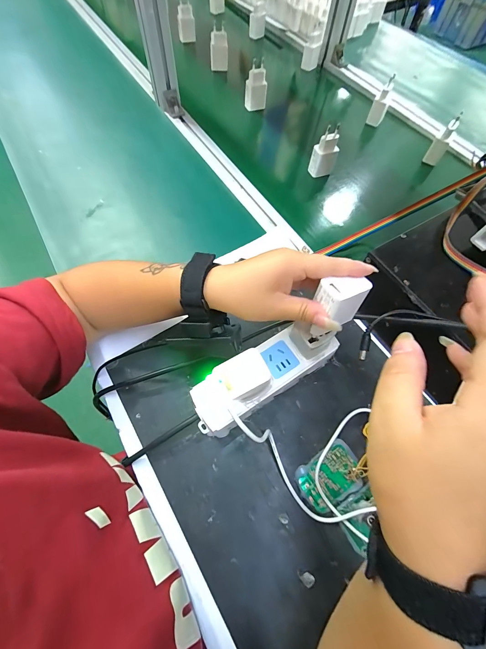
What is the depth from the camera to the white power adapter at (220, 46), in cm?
64.0
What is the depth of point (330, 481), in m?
0.28
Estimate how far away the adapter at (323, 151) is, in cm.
47.9
